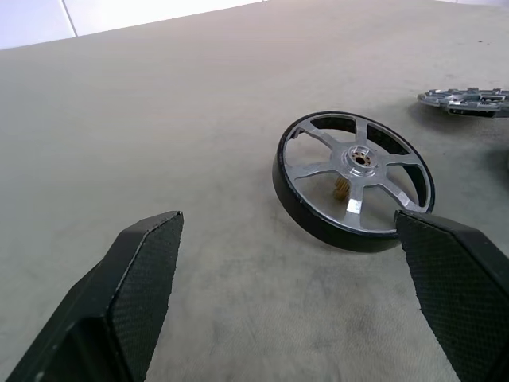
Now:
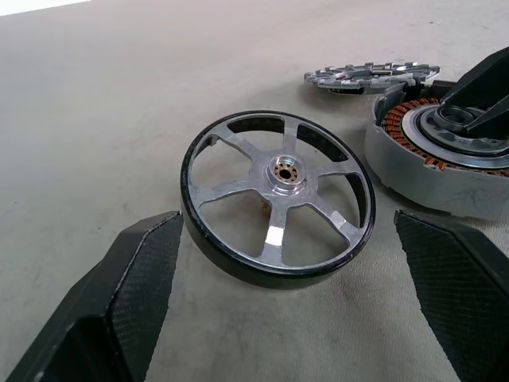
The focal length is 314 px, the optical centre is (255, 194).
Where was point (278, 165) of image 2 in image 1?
[355, 153]
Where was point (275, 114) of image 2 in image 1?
[348, 115]
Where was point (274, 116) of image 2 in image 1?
[347, 117]
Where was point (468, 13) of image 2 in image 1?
out of view
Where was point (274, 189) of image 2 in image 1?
[352, 171]
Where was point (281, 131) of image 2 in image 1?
[353, 130]
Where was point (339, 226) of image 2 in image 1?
[405, 204]
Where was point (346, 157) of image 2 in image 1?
[407, 152]
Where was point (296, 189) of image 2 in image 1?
[369, 173]
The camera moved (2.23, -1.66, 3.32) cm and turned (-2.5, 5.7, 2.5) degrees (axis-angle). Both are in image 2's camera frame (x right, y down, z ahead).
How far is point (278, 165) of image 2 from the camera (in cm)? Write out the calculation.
Same point in image 1: (355, 153)
Lens distortion: small
Corrected for the turn = (355, 153) rotated by (2.5, -5.7, -2.5) degrees = (320, 137)
Parallax in x = 320 - 278 = 42 px
Pixels from centre = 320 - 255 = 65 px
Depth = (focal length × move right - pixels from centre × move ahead) / parallax = (314 × 2.23 - 65 × 3.32) / 42 = (700.22 - 215.8) / 42 = 484.42 / 42 = 11.5 cm
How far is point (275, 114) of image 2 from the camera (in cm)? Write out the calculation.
Same point in image 1: (348, 115)
Lens distortion: small
Corrected for the turn = (348, 115) rotated by (2.5, -5.7, -2.5) degrees = (312, 99)
Parallax in x = 312 - 275 = 37 px
Pixels from centre = 312 - 255 = 57 px
Depth = (focal length × move right - pixels from centre × move ahead) / parallax = (314 × 2.23 - 57 × 3.32) / 37 = (700.22 - 189.24) / 37 = 510.98 / 37 = 13.8 cm
